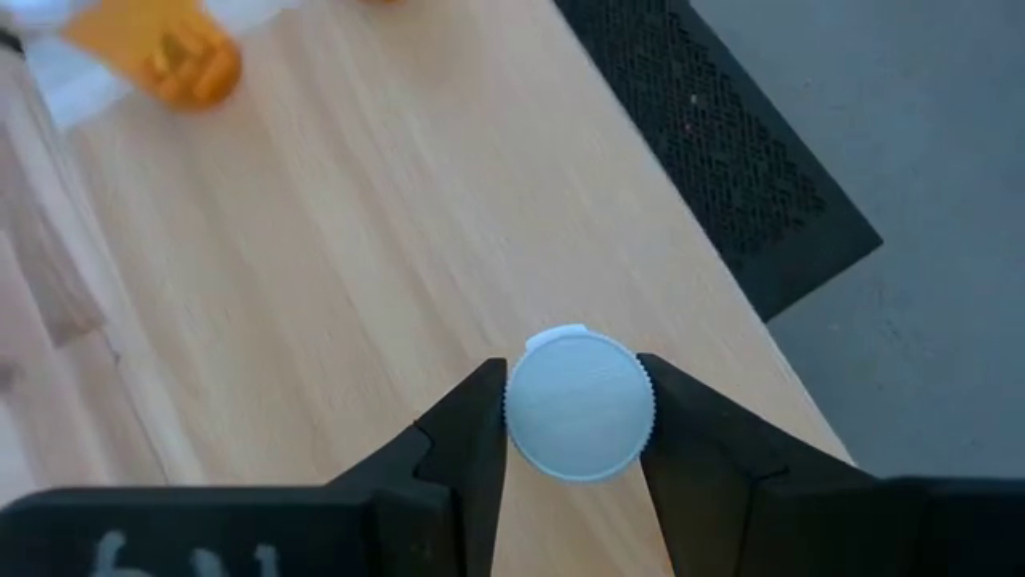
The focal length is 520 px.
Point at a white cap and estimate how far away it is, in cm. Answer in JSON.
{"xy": [578, 390], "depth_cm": 9.2}
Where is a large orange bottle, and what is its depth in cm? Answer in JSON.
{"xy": [157, 39], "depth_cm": 19.1}
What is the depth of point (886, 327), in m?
1.107
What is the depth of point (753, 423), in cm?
7.4
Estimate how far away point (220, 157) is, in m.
0.200
